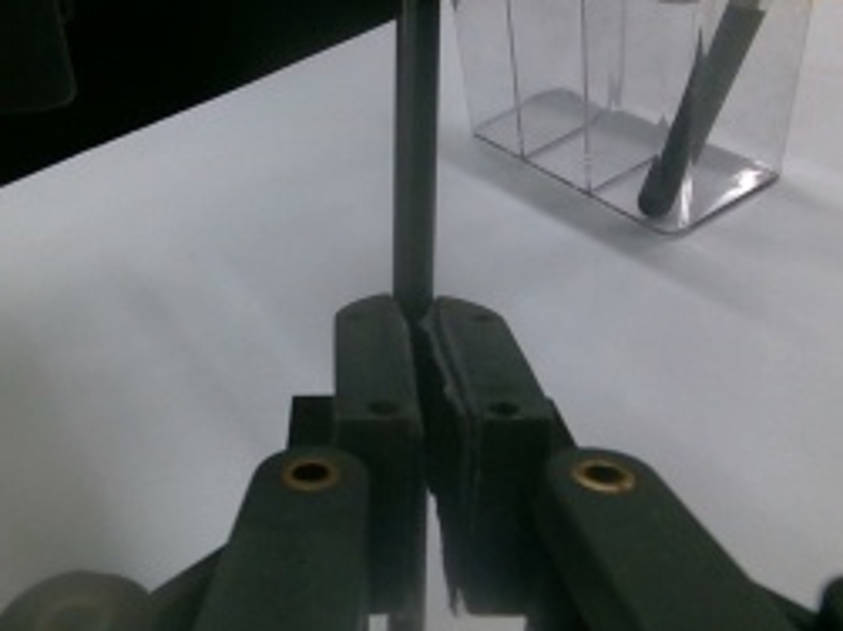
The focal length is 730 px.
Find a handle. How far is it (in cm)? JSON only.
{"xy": [414, 166], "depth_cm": 8.6}
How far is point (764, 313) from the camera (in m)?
0.23
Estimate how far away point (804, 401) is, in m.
0.20
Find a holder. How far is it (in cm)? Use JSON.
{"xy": [579, 55], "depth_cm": 25.4}
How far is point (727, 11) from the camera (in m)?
0.22
